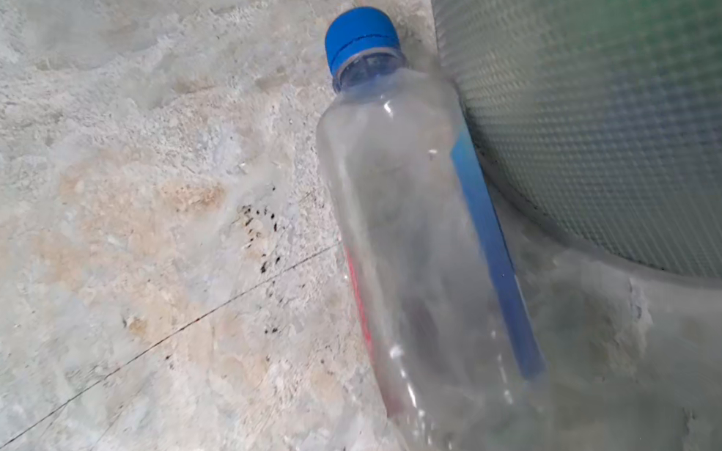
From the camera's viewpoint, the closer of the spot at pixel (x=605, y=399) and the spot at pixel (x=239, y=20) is the spot at pixel (x=605, y=399).
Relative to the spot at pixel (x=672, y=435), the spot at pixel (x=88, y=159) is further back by 8.1 centimeters.
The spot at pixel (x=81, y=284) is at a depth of 23.2 centimeters.
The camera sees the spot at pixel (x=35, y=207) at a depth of 24.9 centimeters.
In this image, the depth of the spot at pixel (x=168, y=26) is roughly 26.6 centimeters.
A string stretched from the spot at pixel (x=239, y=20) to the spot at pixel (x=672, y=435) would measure 25.5 centimeters.
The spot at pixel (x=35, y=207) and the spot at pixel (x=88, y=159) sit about 3.4 centimeters from each other.
